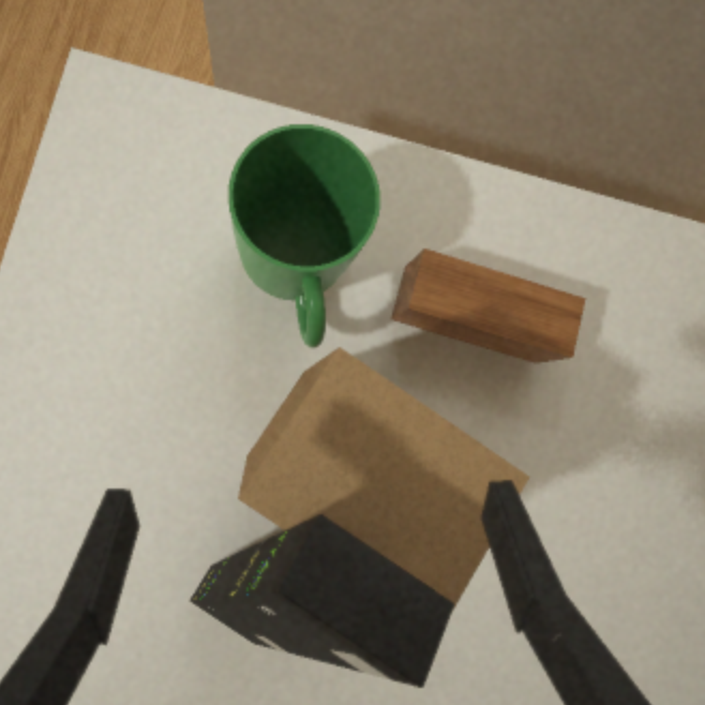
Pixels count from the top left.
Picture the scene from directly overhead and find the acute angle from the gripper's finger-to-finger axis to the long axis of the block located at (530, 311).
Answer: About 17 degrees
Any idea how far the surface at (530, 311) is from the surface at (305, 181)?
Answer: About 15.3 centimeters
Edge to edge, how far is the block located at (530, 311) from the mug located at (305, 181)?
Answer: About 3.6 centimeters
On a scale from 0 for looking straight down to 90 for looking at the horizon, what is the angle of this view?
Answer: About 10 degrees
